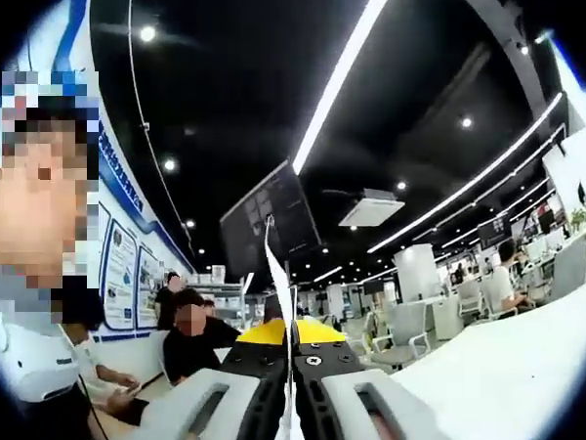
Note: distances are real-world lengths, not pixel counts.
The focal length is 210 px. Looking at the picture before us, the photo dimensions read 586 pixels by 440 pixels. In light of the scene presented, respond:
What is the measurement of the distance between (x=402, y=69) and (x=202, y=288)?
5517 mm

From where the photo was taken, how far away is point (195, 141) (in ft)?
7.20

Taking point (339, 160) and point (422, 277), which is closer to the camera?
point (339, 160)

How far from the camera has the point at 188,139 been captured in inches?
84.23

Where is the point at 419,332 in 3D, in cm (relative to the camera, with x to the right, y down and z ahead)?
(141.2, 122.8, 171.3)

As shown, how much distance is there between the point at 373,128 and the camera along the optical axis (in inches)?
88.90

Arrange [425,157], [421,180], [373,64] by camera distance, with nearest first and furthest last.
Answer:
[373,64] → [425,157] → [421,180]

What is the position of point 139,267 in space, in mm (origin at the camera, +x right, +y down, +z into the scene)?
(-1985, 588, 2068)

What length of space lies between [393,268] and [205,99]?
673.2cm

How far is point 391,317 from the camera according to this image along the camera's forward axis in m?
2.29

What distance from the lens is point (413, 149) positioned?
2.54 meters

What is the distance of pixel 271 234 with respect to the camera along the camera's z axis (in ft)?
2.80

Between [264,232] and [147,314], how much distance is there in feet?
8.17

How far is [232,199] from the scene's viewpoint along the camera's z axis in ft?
10.94

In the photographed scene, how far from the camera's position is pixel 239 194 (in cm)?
321.9

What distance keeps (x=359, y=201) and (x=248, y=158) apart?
177.1cm

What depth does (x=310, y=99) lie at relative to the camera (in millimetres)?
1908

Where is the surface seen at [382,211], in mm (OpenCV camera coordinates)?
(1571, -157, 3394)

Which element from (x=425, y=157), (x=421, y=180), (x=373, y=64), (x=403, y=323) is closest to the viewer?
(x=373, y=64)

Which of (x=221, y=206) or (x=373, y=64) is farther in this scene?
(x=221, y=206)

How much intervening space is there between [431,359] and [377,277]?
5.73m

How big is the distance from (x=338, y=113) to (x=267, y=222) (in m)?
1.84

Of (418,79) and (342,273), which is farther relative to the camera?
(342,273)
